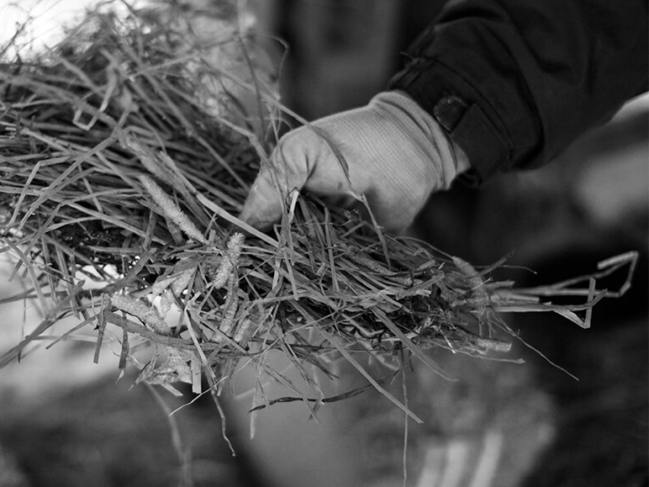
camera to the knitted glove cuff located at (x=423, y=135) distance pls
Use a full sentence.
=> The knitted glove cuff located at (x=423, y=135) has a depth from the camera of 21.5 in.
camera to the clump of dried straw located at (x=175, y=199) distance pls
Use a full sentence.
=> The clump of dried straw located at (x=175, y=199) has a depth from the camera of 19.4 in.
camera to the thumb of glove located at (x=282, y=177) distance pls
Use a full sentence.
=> The thumb of glove located at (x=282, y=177) has a depth from the camera of 19.9 in.
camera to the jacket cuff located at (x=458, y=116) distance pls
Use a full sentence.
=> The jacket cuff located at (x=458, y=116) has a depth from the camera of 21.6 in.
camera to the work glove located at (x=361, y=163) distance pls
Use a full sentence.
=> The work glove located at (x=361, y=163) has a depth from the camera of 20.8 in.
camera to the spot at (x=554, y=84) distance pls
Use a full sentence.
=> The spot at (x=554, y=84) has a depth from the camera of 21.8 in.
